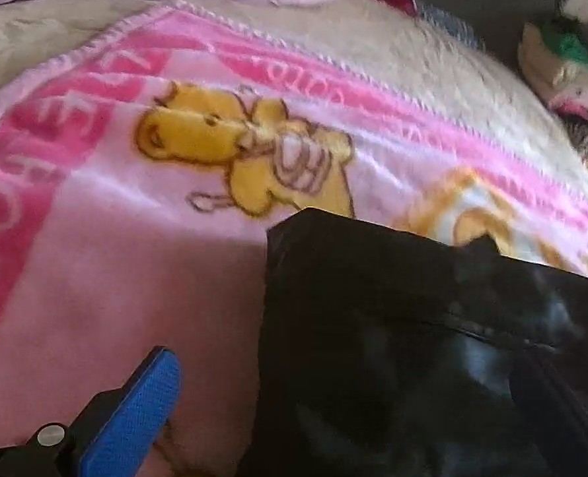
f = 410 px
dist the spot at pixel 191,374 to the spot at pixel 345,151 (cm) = 27
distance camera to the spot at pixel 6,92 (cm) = 28
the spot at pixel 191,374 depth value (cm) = 20
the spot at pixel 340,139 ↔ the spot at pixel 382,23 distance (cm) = 82
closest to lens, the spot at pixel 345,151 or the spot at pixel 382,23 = spot at pixel 345,151
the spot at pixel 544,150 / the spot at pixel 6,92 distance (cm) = 104
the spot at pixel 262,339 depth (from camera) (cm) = 21
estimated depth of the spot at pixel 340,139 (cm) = 41
